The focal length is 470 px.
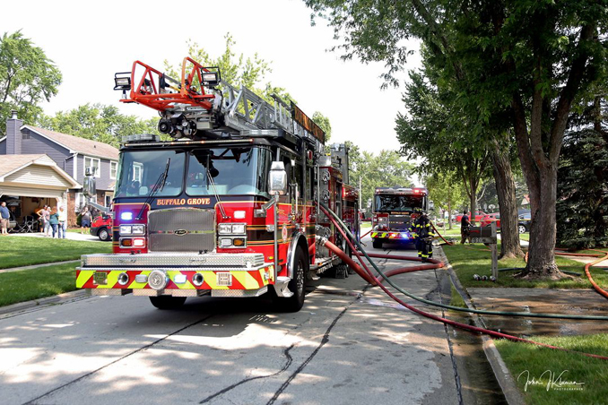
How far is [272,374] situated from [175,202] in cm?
296

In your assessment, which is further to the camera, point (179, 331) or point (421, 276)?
point (421, 276)

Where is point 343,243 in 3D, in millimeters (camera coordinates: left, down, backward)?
(-949, 970, -11273)

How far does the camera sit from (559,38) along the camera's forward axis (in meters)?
8.17

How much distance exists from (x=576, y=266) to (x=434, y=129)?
10.8 m

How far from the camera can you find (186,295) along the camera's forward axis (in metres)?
5.90

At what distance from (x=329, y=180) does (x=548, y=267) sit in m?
4.89

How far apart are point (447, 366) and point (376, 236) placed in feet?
49.7

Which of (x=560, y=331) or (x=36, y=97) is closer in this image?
(x=560, y=331)

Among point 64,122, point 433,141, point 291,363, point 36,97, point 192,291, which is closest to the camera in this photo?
point 291,363

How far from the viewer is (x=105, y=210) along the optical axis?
760cm

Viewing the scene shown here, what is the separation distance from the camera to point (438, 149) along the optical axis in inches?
770

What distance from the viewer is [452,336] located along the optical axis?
6.27 metres

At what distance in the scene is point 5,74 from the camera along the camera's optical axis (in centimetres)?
4662

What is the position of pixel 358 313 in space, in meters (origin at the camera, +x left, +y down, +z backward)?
(-0.87, 1.77, -7.56)

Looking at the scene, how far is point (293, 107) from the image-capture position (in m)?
8.12

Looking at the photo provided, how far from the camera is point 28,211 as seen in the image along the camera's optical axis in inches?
1220

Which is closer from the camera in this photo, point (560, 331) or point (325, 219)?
point (560, 331)

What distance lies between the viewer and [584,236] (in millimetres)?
17016

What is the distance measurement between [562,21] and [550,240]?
14.1ft

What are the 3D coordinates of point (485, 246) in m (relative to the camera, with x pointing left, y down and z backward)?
(-7.42, 1.81, -19.39)

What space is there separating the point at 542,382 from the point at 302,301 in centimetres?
405

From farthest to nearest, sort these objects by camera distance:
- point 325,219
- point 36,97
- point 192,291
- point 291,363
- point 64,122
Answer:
point 64,122 → point 36,97 → point 325,219 → point 192,291 → point 291,363
